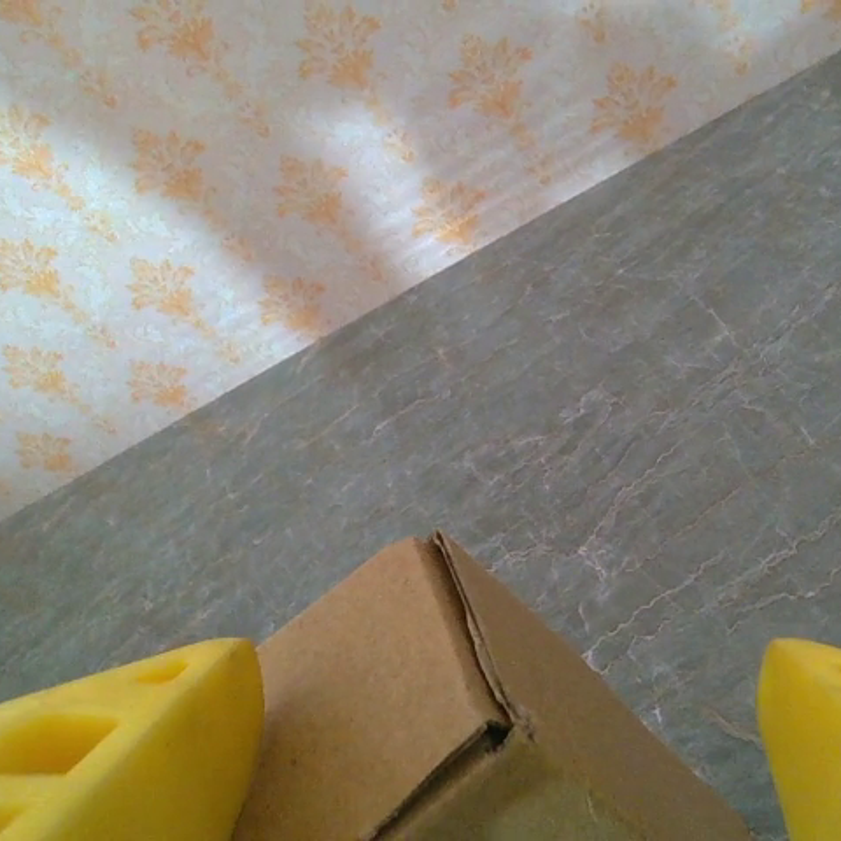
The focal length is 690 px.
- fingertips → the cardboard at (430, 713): 2 centimeters
